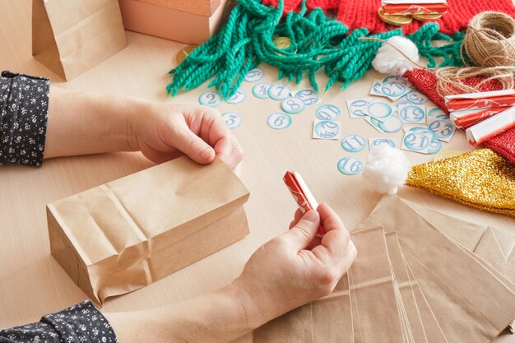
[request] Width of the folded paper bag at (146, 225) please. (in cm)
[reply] 10.5 centimeters
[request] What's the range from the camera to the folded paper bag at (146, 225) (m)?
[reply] 0.913 meters
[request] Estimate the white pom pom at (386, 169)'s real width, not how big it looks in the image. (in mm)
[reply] 52 millimeters
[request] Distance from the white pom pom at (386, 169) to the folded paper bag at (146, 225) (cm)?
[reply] 27.5 centimeters
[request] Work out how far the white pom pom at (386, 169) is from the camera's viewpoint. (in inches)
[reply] 40.1 inches
